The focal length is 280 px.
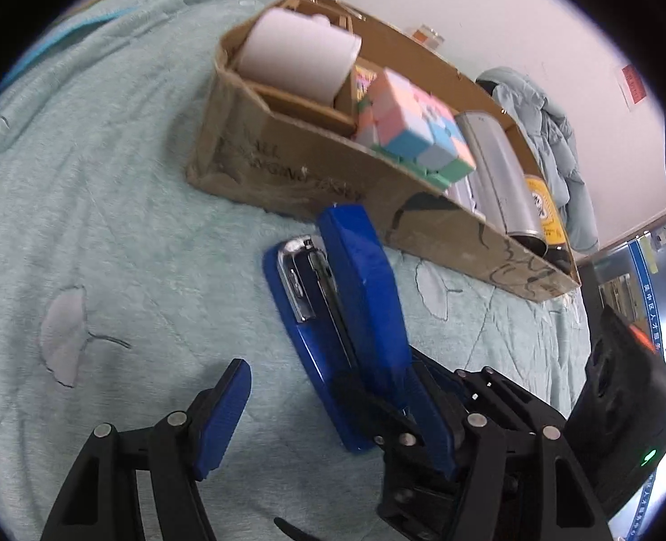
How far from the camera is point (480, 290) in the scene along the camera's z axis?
0.240 metres

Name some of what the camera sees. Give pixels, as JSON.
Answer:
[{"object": "heaped blue-grey jacket", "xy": [545, 127]}]

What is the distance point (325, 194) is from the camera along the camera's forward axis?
0.148 meters

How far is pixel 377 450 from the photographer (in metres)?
0.137

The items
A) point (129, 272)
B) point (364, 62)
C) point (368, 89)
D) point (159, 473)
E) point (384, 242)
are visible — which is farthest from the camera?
point (364, 62)

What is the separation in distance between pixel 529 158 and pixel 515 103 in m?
0.172

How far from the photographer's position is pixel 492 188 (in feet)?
0.646

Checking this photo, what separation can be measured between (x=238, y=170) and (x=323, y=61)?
0.073 meters

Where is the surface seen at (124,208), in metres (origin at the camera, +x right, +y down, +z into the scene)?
(-0.116, -0.037, 0.119)

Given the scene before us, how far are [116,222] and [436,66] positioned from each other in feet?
1.507

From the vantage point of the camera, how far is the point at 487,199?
19.6cm

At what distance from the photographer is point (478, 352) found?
8.20 inches

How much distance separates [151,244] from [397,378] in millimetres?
138

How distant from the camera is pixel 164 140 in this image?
0.144 metres

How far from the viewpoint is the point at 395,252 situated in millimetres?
200

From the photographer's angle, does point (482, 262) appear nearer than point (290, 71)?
No

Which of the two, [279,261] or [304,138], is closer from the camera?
[304,138]

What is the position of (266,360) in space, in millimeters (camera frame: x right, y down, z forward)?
(-33, 45, 130)
